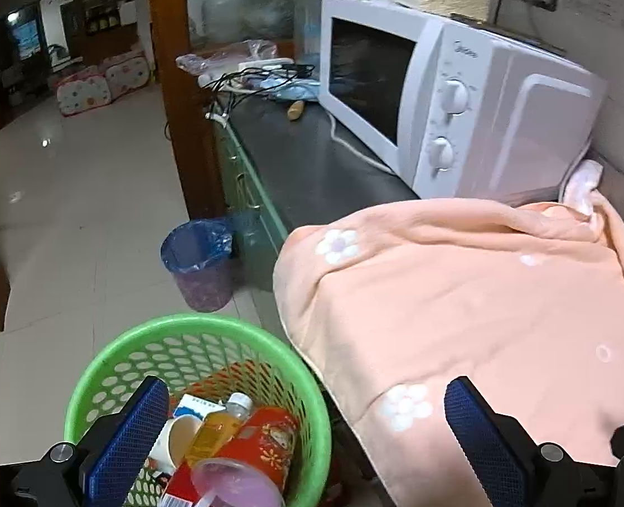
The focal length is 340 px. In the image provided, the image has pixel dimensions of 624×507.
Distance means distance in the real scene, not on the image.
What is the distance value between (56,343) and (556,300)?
154.8 cm

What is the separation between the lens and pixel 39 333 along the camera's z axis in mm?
1092

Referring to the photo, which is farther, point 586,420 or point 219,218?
point 219,218

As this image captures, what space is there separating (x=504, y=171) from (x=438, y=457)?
0.337 meters

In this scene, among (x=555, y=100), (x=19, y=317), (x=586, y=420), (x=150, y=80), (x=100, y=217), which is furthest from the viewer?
(x=150, y=80)

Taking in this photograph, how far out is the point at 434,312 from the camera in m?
0.325

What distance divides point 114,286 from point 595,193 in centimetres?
159.7

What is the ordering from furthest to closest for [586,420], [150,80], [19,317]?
[150,80], [19,317], [586,420]

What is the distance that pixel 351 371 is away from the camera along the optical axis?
0.308 meters

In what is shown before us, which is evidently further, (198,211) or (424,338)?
(198,211)

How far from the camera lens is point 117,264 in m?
1.384

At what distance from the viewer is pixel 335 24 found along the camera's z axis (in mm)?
523

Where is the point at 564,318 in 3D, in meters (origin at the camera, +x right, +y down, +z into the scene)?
(0.301, 0.070, 0.322)

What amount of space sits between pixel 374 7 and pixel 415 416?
20.40 inches

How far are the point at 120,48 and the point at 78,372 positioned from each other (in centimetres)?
437.0

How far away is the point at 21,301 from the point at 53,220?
62.1 centimetres

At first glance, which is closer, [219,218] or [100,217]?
[219,218]

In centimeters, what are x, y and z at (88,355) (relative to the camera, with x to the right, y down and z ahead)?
(-84.5, 36.7, 105.5)

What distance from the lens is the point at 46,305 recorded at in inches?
47.07

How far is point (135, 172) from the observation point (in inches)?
77.04

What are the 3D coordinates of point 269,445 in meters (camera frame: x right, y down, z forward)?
(-0.039, 0.176, 0.281)

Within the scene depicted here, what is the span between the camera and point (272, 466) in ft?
0.849

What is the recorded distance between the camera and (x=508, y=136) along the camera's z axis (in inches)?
13.31
